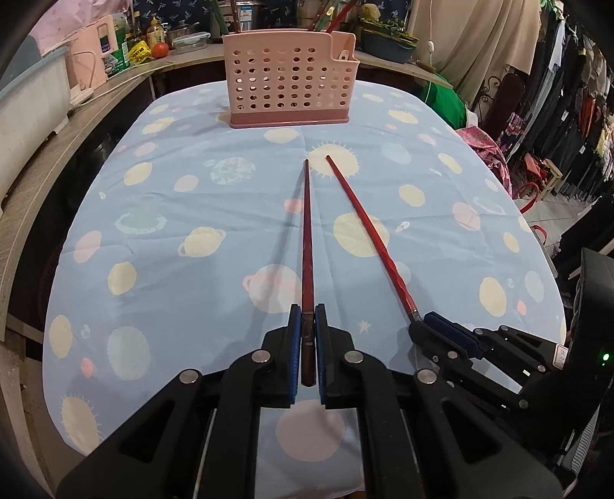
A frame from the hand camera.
Q1. depth of the surface at column 196, row 327
A1. Roughly 15.9 cm.

Q2. What's the camera depth reading for the surface at column 339, row 139?
A2. 29.8 cm or so.

Q3. What depth would a depth sensor at the camera report for the surface at column 219, row 384?
A3. Estimated at 6.9 cm.

Q4. Less than 10 cm from the camera: is that where the surface at column 366, row 337 is? Return a boolean.
A4. False

